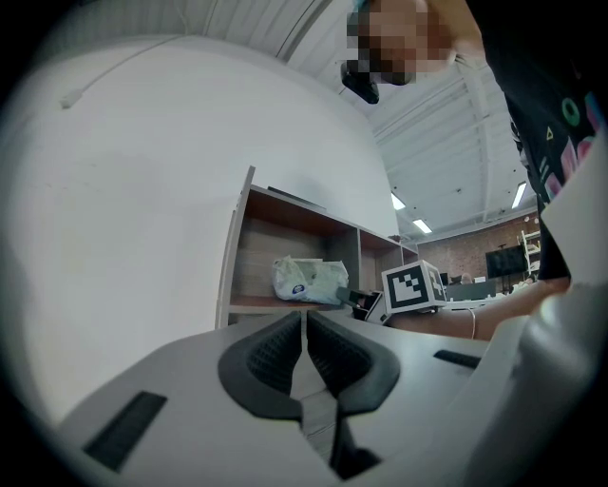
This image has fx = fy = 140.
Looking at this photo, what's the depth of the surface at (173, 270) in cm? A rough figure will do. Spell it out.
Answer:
Twenty-five centimetres.
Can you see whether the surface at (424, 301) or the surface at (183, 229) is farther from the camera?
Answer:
The surface at (183, 229).
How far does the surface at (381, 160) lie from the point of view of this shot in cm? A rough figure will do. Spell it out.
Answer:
One hundred eleven centimetres.
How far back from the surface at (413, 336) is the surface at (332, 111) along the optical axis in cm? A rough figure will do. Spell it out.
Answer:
Eighty-one centimetres.
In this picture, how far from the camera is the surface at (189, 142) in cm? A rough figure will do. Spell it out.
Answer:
Thirty-two centimetres.
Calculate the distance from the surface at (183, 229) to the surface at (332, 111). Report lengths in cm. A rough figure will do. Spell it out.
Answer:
One hundred twenty-five centimetres.
